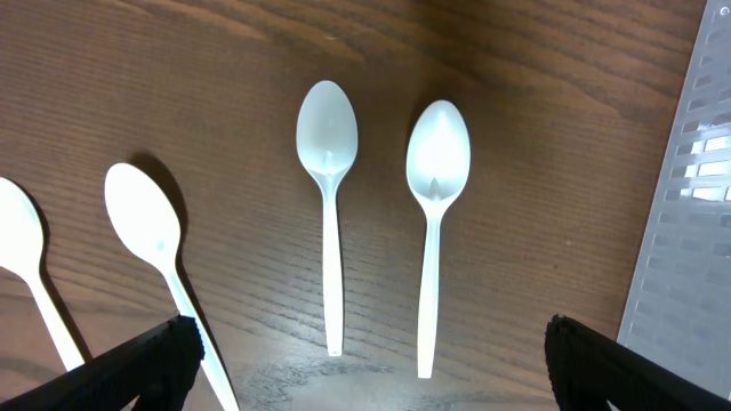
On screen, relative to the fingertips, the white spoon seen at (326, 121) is higher.
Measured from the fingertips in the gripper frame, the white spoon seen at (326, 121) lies 1.0 in left, 0.8 in up and 6.0 in forward.
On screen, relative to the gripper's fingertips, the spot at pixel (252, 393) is lower.
